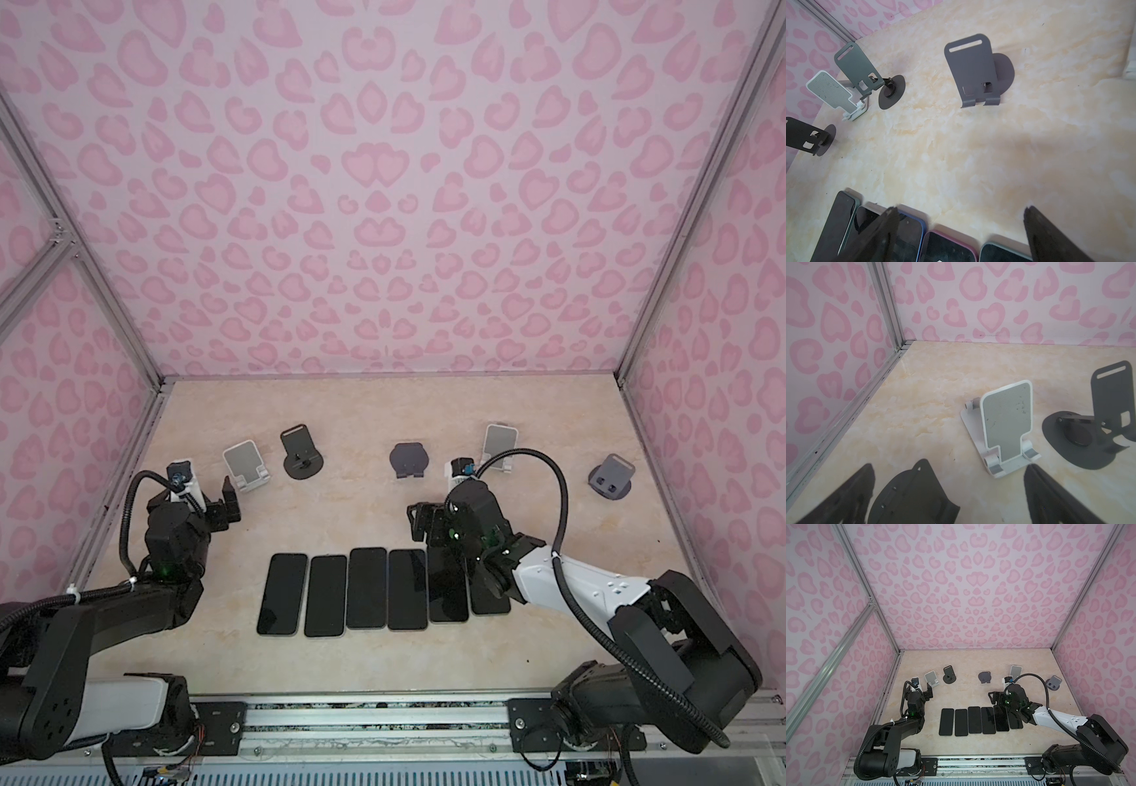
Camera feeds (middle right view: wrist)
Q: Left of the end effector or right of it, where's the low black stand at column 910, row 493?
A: left
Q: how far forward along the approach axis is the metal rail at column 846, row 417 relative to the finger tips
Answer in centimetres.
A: roughly 19.8 cm
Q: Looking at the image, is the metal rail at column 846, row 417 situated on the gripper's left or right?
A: left
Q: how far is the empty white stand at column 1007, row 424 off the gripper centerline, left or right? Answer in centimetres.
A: right by 6.8 cm
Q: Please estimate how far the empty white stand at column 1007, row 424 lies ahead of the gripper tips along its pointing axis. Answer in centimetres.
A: roughly 7.9 cm
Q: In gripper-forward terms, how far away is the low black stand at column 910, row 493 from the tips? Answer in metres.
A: roughly 0.011 m
